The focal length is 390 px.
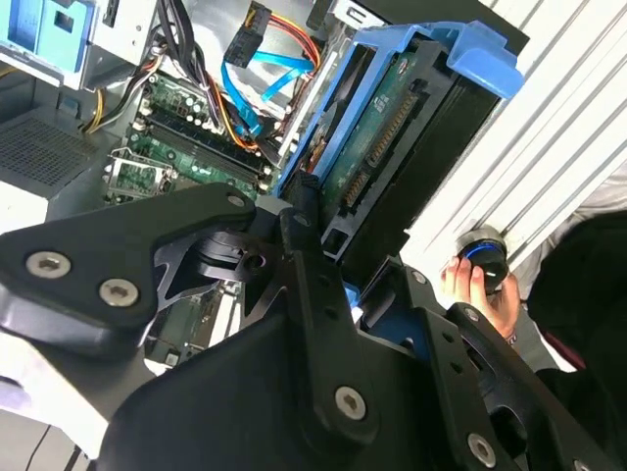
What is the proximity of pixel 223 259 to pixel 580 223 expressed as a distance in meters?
0.861

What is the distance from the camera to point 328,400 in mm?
62

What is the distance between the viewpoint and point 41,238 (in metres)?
0.069

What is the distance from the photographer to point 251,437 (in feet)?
0.193

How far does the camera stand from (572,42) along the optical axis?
0.400m

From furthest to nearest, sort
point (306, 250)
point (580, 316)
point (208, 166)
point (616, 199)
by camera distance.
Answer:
point (580, 316)
point (616, 199)
point (208, 166)
point (306, 250)

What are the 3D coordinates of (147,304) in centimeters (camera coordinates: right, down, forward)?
(-2.9, 1.3, 6.8)

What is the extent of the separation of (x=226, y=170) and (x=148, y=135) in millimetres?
92

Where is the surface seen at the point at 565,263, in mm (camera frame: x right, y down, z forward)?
(510, 60, 773)

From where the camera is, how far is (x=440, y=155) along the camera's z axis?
0.383ft

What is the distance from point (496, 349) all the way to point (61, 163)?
15.75 inches

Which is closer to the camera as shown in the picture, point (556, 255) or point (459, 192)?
point (459, 192)

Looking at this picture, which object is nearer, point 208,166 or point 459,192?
point 208,166

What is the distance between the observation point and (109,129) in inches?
17.32

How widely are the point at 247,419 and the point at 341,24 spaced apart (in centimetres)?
30.9

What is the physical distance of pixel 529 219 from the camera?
514mm

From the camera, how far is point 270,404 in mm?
65

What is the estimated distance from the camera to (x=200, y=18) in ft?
1.256

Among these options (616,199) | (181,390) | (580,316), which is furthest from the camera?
(580,316)

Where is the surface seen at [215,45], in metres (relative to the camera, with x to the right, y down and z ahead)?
(-0.099, -0.192, 0.395)

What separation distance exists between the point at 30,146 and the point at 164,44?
0.521 ft

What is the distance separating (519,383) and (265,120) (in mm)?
201
